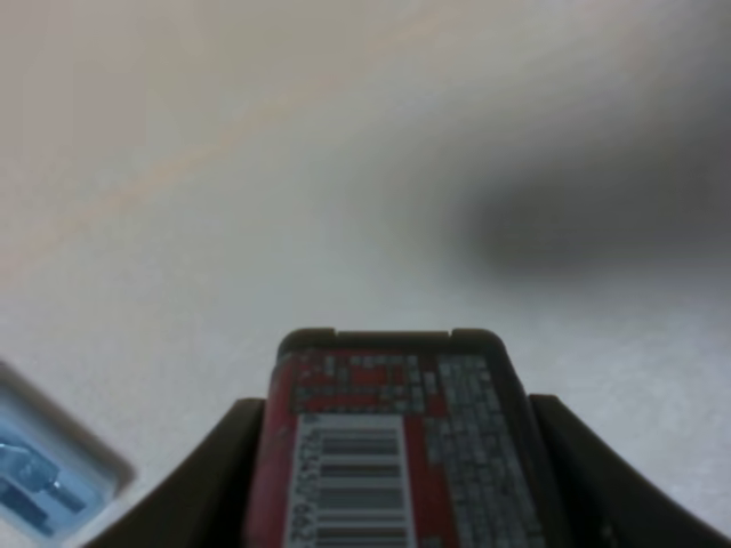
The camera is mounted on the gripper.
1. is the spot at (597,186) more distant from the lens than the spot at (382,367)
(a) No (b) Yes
b
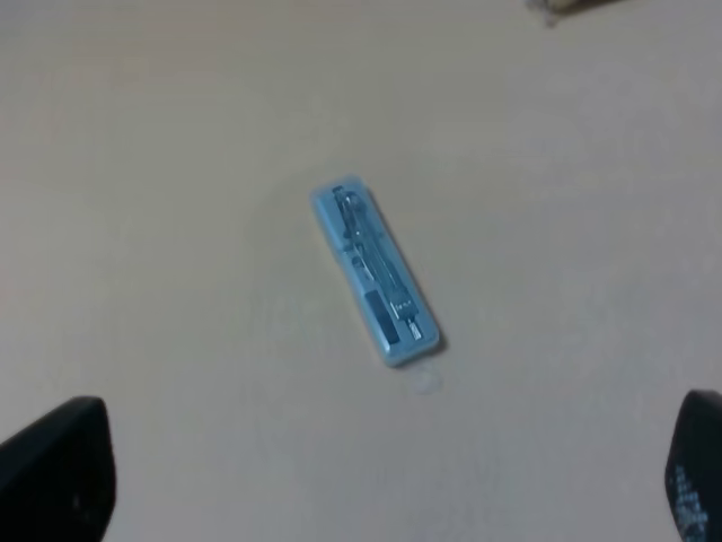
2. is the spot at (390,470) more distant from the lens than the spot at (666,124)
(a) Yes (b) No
b
